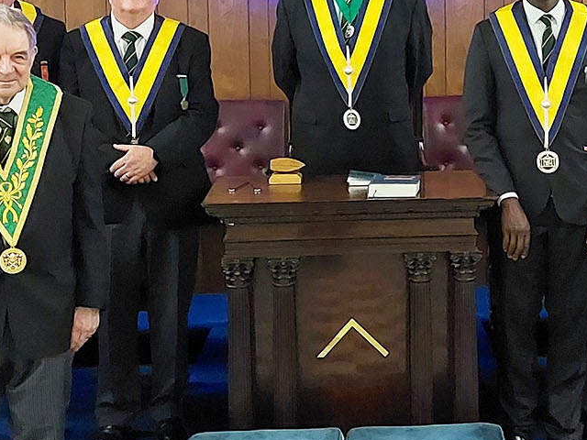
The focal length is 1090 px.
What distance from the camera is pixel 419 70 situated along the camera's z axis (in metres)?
3.50

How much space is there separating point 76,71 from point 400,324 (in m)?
1.26

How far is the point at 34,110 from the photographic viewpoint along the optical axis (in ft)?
8.69

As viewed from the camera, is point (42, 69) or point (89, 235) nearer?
point (89, 235)

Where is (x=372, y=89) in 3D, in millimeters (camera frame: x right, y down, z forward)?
(252, -414, 3441)

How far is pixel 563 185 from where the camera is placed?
9.99 ft

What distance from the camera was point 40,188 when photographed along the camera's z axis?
2640 mm

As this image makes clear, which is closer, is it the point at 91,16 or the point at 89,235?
the point at 89,235

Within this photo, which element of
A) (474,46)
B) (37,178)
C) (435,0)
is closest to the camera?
(37,178)

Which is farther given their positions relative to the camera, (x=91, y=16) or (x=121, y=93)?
(x=91, y=16)

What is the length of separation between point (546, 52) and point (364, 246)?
80 centimetres

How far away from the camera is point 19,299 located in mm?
2652

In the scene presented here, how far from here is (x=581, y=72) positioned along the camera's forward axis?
3.05 metres

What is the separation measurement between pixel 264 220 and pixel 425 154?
6.18ft

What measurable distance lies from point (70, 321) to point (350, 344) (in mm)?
735

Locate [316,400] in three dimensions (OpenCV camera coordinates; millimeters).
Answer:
(66, 485, 2985)

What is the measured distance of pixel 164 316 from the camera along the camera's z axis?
338 cm

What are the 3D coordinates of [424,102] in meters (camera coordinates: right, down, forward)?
(0.56, -0.51, 4.66)

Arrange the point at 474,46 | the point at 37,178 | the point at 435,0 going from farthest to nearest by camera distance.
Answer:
the point at 435,0, the point at 474,46, the point at 37,178

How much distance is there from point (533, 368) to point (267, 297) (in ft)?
2.74

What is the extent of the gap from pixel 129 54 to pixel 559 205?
1.35 m

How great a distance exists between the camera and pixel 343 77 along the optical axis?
3.42 m

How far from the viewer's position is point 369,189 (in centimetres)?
292
